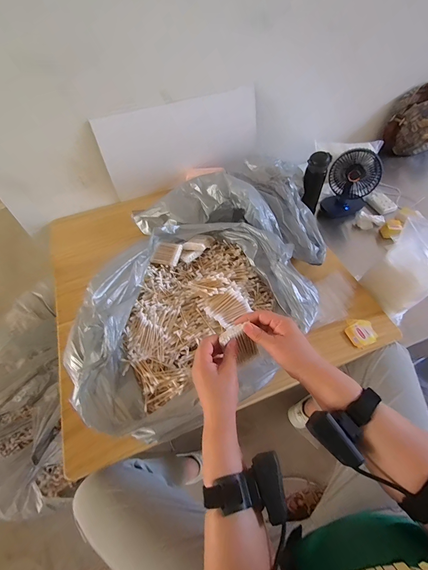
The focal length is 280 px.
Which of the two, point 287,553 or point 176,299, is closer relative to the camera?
point 287,553

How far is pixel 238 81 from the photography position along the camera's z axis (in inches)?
33.50

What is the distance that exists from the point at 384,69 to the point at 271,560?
59.78 inches

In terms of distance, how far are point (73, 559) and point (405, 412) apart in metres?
1.061

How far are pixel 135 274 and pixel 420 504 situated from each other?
0.559 meters

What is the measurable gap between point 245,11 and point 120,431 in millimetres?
1037

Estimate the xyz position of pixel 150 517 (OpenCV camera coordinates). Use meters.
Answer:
(-0.110, 0.404, 0.480)

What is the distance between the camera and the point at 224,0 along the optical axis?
71.0cm

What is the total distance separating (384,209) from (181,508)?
1034 mm

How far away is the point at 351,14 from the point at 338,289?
39.45 inches

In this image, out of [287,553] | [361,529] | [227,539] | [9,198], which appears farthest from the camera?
[9,198]

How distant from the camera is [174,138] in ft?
3.136

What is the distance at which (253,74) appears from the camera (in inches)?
32.69

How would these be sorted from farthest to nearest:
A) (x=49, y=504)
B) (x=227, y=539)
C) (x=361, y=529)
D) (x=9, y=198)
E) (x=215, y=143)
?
(x=215, y=143), (x=9, y=198), (x=49, y=504), (x=361, y=529), (x=227, y=539)

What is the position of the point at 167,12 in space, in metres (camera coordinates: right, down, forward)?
(-0.125, -0.727, 0.729)

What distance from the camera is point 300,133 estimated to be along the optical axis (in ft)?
3.122

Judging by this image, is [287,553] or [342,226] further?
[342,226]

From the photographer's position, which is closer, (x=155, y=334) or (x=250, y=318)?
(x=250, y=318)

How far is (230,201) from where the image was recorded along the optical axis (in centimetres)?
73.9

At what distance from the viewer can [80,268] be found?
35.84 inches

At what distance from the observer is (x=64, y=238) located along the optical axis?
2.862 ft

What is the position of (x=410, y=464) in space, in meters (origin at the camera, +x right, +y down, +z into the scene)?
(0.236, 0.215, 0.331)

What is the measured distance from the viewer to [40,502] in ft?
2.344
